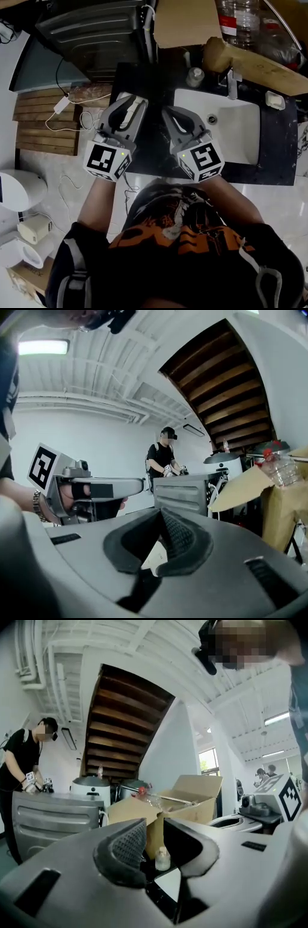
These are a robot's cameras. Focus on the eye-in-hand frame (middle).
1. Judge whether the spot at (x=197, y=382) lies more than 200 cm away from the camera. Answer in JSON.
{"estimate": false}
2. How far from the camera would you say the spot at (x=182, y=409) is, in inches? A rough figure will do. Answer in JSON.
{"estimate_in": 86}
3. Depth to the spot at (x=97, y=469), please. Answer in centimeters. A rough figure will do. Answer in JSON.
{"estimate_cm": 166}
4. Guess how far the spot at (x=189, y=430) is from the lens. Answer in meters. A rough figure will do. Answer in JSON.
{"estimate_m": 2.77}
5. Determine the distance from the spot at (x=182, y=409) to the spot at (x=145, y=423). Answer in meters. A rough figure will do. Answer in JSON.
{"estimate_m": 1.11}
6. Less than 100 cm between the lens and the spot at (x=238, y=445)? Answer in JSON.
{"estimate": false}
